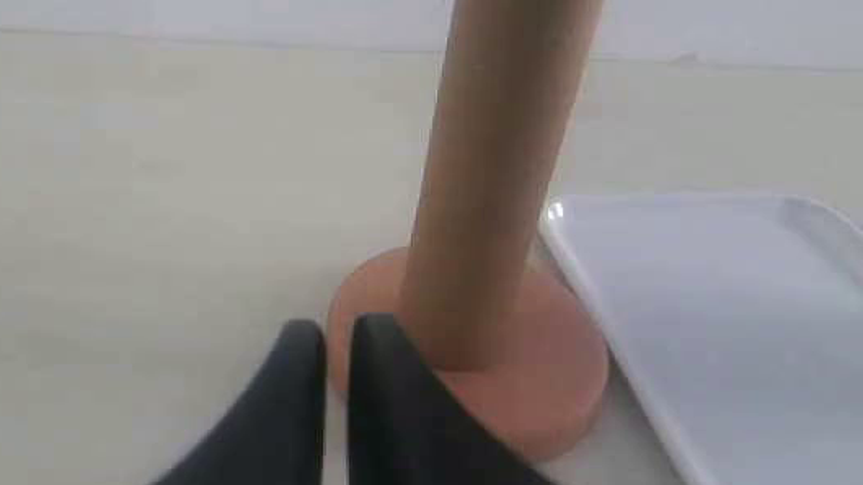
* **the wooden holder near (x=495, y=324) camera range:** 34.1 cm
* **jaw tip to the white tray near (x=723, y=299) distance:** 38.4 cm
* **the wooden holder horizontal offset from tool tip:** right 6.5 cm
